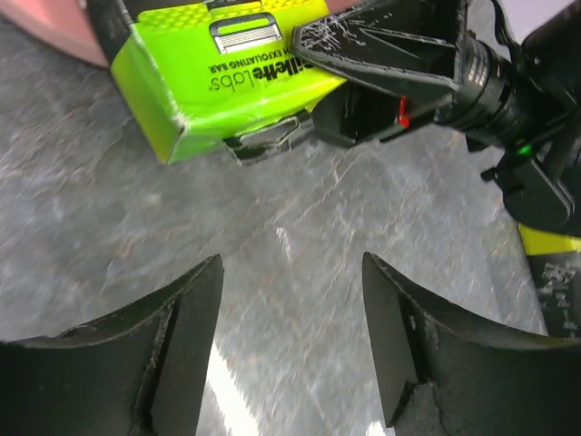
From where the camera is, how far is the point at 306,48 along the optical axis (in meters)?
0.16

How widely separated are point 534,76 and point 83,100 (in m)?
0.27

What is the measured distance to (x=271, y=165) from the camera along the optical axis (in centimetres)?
25.6

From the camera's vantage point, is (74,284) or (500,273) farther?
(500,273)

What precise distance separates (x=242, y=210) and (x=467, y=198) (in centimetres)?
27.2

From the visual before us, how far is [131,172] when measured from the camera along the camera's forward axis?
0.664 ft

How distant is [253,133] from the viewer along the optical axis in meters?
0.17

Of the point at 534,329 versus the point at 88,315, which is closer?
the point at 88,315

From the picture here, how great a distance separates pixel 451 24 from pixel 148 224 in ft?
0.64

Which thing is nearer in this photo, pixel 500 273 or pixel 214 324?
pixel 214 324

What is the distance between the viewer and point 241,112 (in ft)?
0.51

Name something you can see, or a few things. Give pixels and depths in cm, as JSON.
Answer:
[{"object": "lime-green box", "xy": [218, 82], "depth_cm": 15.2}]

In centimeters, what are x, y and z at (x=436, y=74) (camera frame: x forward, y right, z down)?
(17.6, 7.0, -7.2)

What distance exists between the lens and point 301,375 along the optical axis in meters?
0.24

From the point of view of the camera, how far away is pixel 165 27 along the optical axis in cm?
14.6

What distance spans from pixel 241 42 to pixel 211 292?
0.11m

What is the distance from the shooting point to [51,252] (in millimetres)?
175

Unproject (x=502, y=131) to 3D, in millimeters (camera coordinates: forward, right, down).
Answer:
(249, 146, -62)
